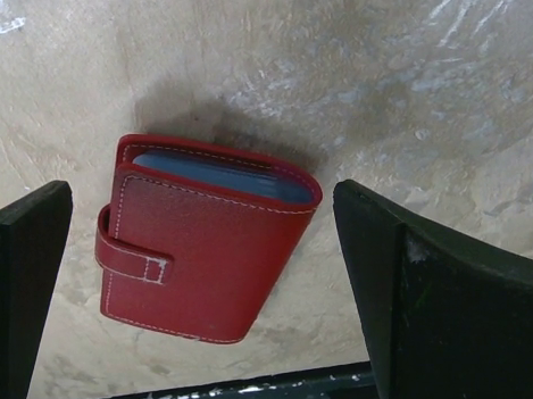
- fingertips to the wallet at (201,226) (cm): 2.0
